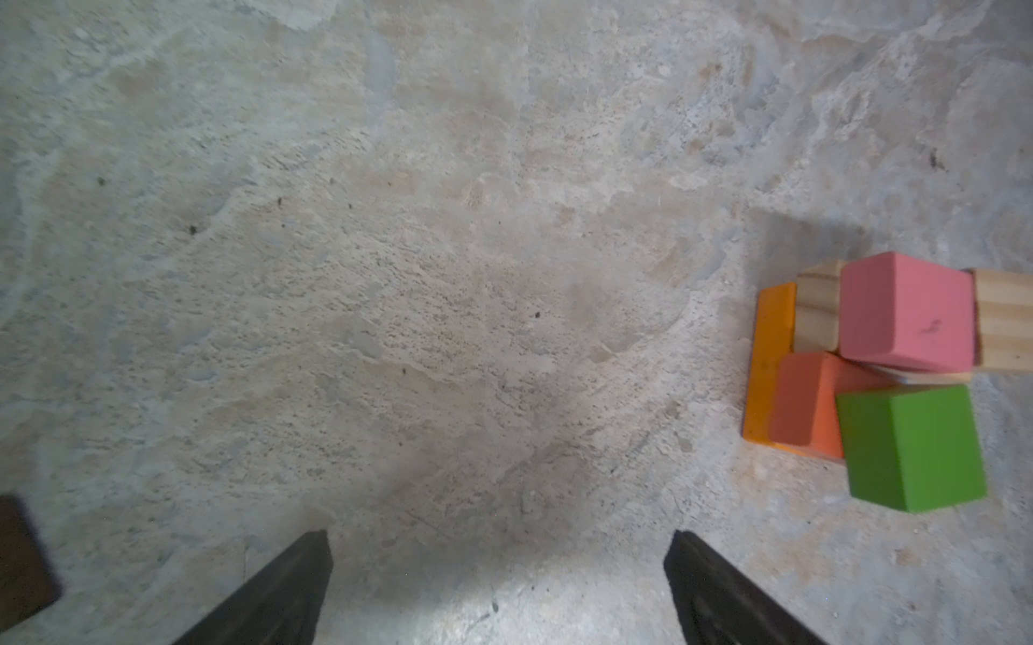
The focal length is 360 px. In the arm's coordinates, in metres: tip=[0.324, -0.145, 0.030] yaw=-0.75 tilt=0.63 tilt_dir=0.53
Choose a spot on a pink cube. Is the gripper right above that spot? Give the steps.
Pink cube: pixel (905, 299)
Going straight down, the gripper lands at: (480, 520)
Offset right in the image ≈ 0.118 m
Offset up in the image ≈ 0.064 m
Image right, in the arm's axes = (cos(yaw), sin(yaw)) = (cos(-0.75), sin(-0.75)) = (0.732, -0.682)
Image up, in the arm's axes = (-sin(yaw), cos(yaw)) = (0.682, 0.732)
Move = offset right · image right + offset up · image up = 0.118 · (0.732, -0.682) + 0.064 · (0.682, 0.732) = (0.130, -0.034) m
Goal = tip + move = (0.324, -0.145) + (0.130, -0.034) = (0.454, -0.179) m
Length of the move = √(0.130² + (-0.034)²) = 0.134 m
Lined up (within 0.02 m)? 0.134 ≥ 0.02, so no
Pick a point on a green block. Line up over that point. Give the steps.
Green block: pixel (905, 428)
Going straight down, the gripper lands at: (480, 520)
Offset right in the image ≈ 0.114 m
Offset up in the image ≈ 0.029 m
Image right, in the arm's axes = (cos(yaw), sin(yaw)) = (cos(-0.75), sin(-0.75)) = (0.732, -0.682)
Image up, in the arm's axes = (-sin(yaw), cos(yaw)) = (0.682, 0.732)
Move = offset right · image right + offset up · image up = 0.114 · (0.732, -0.682) + 0.029 · (0.682, 0.732) = (0.103, -0.057) m
Goal = tip + move = (0.324, -0.145) + (0.103, -0.057) = (0.427, -0.202) m
Length of the move = √(0.103² + (-0.057)²) = 0.118 m
Already lined up (within 0.02 m)? 0.118 ≥ 0.02, so no
